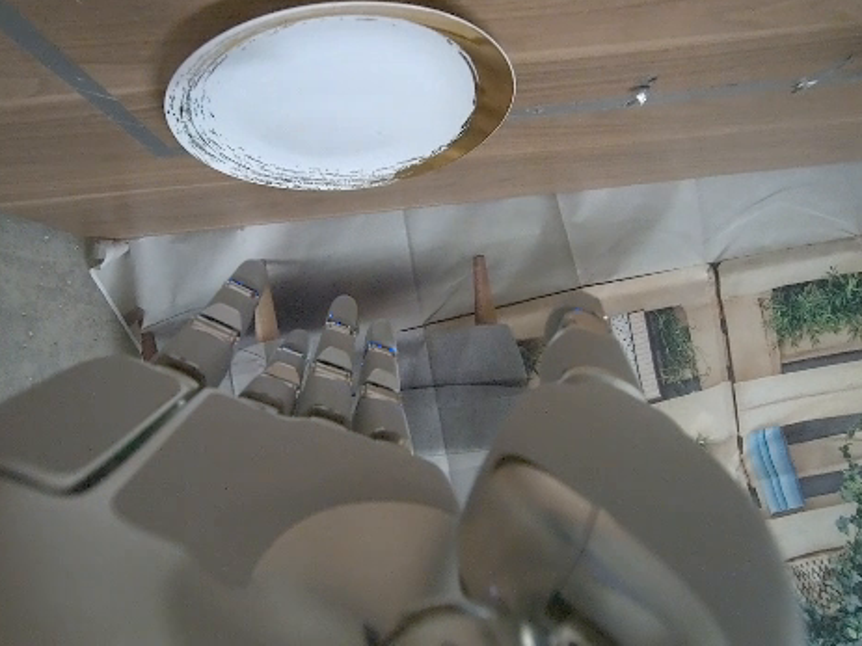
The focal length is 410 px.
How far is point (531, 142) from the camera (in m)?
0.45
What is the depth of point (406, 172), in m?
0.44
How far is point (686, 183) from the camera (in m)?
0.66
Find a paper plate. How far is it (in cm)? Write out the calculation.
Position in the image: (341, 95)
Edge pixels: (166, 95), (512, 95)
Span in the image = 512 - 166 = 346 px
Real span: about 24.3 cm
Depth = focal length * real span / span in the image = 410 * 24.3 / 346 = 28.8 cm
